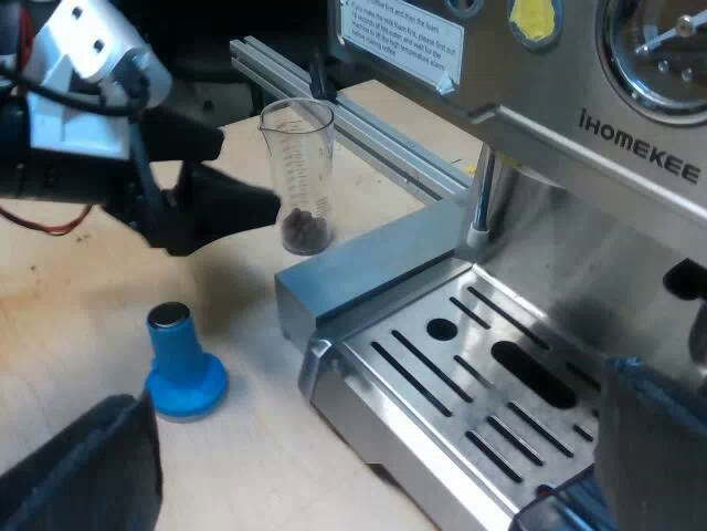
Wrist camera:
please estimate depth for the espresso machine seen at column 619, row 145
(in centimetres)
Maybe 18.9cm.
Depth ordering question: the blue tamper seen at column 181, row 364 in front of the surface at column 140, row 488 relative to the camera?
no
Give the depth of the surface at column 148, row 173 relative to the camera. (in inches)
It's 14.6in away.
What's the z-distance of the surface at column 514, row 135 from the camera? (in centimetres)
The camera is 21.9cm from the surface at column 514, row 135.
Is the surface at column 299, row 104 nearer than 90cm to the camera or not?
yes
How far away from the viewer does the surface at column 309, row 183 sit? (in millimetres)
Roughly 495mm.
